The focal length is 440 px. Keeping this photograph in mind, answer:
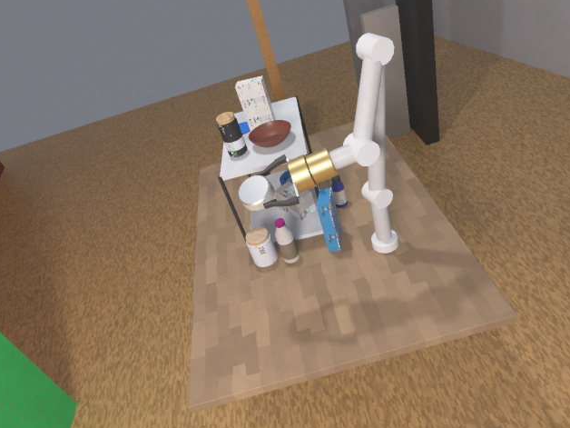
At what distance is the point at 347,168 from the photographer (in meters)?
1.70

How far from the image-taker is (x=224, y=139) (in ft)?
4.32

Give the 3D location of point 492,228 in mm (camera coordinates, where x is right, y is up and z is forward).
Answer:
(1185, -83, 2484)

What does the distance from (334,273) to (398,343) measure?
0.30 metres

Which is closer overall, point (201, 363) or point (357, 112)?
point (357, 112)

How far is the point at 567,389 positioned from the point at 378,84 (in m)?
1.54

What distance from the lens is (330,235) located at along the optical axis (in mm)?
1325

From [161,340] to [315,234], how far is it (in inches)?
58.13

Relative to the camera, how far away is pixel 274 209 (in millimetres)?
1592

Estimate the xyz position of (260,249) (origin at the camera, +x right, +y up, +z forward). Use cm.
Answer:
(-7.4, -10.9, 133.7)

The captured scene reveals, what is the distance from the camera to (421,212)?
1396mm

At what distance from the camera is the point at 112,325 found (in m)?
2.69

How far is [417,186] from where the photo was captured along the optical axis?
150.0cm

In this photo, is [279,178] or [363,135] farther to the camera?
[279,178]

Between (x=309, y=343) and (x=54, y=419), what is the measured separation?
5.429 ft

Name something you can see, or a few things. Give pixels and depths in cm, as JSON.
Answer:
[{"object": "jar", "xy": [231, 134], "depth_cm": 129.9}, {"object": "box", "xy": [329, 219], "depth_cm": 128.3}, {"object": "can", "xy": [256, 193], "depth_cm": 103.1}]

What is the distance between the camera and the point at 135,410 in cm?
217.7

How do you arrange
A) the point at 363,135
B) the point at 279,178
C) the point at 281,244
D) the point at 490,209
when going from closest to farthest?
the point at 363,135
the point at 281,244
the point at 279,178
the point at 490,209
